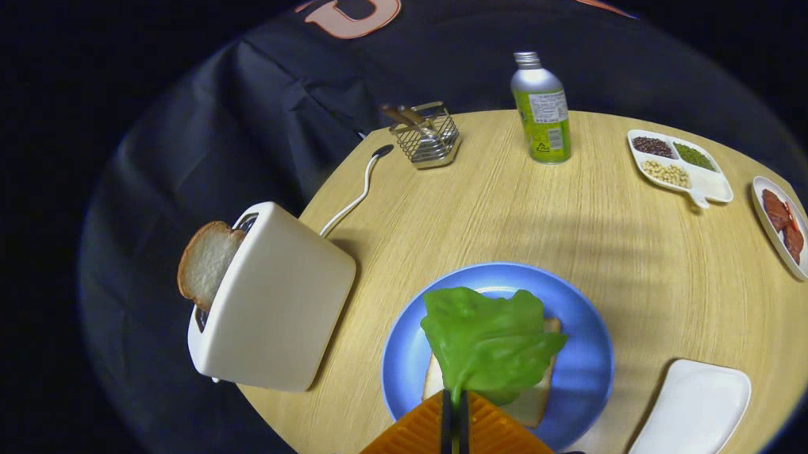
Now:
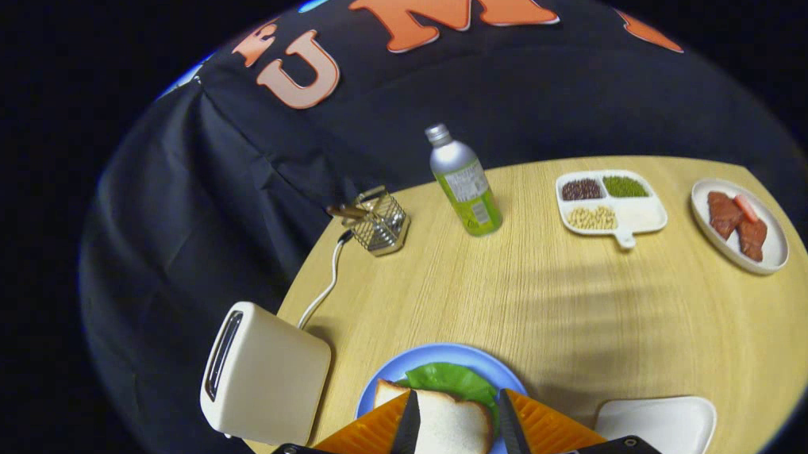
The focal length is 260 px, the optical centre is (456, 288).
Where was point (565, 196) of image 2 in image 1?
[638, 147]
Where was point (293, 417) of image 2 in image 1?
[299, 348]
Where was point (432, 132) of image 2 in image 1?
[521, 55]
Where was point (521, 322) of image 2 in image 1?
[594, 254]
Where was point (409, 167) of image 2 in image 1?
[459, 97]
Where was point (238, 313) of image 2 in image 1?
[252, 217]
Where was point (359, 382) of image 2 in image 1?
[388, 306]
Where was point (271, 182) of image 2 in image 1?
[301, 104]
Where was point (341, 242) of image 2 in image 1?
[376, 156]
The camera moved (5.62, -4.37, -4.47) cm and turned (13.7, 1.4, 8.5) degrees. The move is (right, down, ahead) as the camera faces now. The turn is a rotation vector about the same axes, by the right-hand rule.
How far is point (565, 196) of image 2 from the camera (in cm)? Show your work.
In image 1: (638, 147)
Lens distortion: too large to triangulate
Depth ≈ 35.6 cm
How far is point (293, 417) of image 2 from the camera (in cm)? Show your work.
In image 1: (299, 348)
Lens distortion: too large to triangulate
Depth ≈ 26.7 cm
